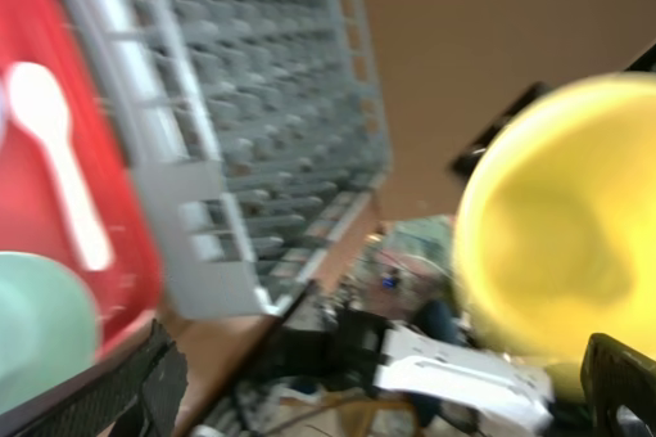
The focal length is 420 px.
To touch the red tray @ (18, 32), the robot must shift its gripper 25.9 centimetres left, 5.4 centimetres up and 24.7 centimetres forward.
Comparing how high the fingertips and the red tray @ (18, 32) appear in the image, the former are lower.
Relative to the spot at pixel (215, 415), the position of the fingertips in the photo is higher.
